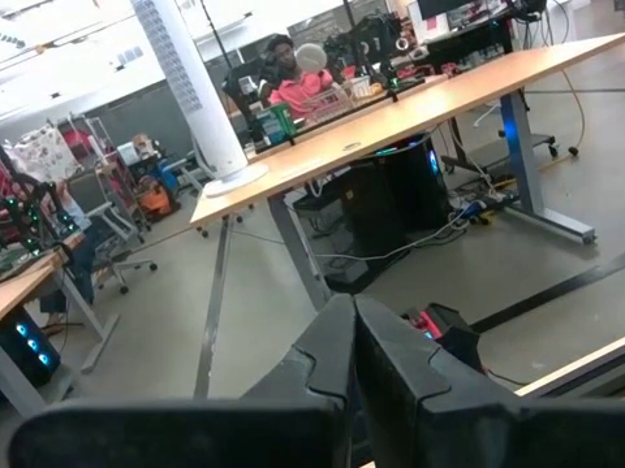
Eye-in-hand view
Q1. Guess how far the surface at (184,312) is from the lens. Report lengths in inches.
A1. 108.8 in.

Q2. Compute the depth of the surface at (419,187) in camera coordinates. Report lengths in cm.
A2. 234.0 cm.

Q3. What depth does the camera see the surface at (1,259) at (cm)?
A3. 264.6 cm.

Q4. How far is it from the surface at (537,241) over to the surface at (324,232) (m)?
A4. 1.023 m.

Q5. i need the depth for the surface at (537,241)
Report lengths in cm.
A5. 198.1 cm.

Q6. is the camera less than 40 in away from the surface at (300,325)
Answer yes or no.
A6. No.

